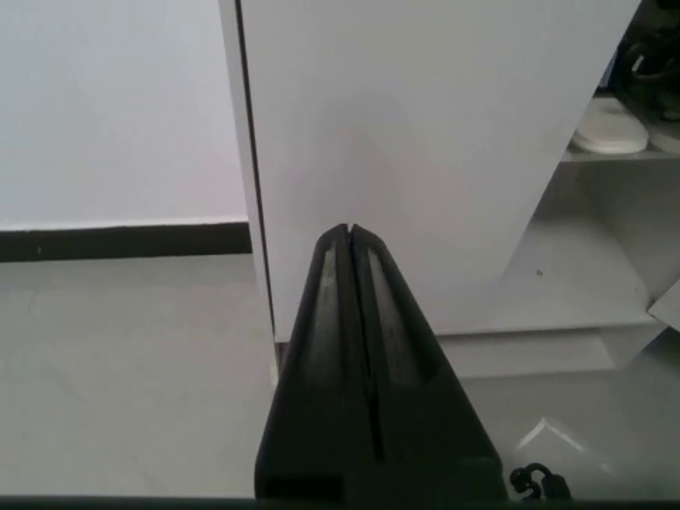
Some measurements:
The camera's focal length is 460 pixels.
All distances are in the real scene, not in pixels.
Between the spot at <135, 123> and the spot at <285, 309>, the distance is 32 centimeters.
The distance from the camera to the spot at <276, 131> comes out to 31 centimeters.
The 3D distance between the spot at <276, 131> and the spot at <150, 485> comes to 46 centimeters.
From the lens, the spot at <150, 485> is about 53 centimeters away.
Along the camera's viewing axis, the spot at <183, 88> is 55 centimeters out.
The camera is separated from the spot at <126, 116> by 57 centimeters.
